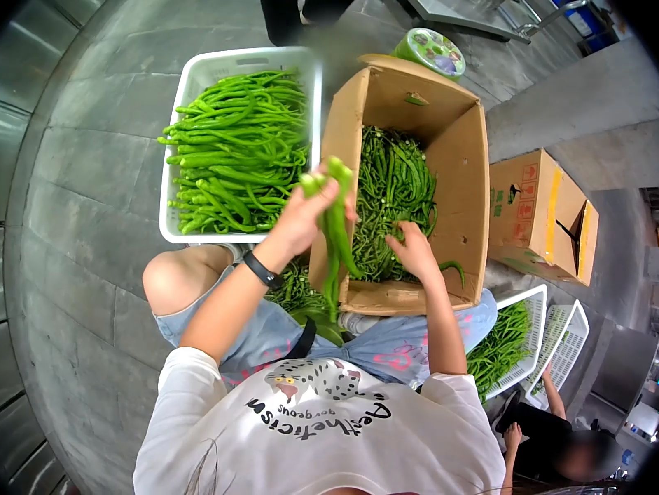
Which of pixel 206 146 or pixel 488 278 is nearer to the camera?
pixel 206 146

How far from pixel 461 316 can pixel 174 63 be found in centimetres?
139.0

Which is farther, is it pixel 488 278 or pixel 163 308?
pixel 488 278

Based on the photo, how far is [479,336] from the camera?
50.4 centimetres

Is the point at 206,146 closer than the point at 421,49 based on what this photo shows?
Yes

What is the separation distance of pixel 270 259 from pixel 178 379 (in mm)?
200

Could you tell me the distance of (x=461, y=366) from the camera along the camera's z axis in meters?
0.374

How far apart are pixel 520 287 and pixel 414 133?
0.861 meters

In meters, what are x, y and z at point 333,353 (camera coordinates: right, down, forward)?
(0.009, 0.224, 0.506)

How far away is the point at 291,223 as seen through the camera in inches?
12.17

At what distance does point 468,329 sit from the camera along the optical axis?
19.84 inches

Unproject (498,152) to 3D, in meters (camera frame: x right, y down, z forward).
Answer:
(0.631, -0.356, 0.737)

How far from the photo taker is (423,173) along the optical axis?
77.5 cm

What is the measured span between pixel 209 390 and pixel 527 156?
3.211ft

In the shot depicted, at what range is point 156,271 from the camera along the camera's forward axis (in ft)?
1.042

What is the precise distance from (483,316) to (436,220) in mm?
345

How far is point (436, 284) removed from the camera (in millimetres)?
398

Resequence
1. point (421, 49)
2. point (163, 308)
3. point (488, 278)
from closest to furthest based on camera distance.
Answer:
point (163, 308), point (421, 49), point (488, 278)

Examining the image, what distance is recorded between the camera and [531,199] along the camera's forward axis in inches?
20.92

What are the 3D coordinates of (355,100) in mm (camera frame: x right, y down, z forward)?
(57, -301, 453)

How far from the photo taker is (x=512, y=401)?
3.270ft

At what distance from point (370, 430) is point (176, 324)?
31.7cm

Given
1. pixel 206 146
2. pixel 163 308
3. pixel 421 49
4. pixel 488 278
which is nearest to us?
pixel 163 308
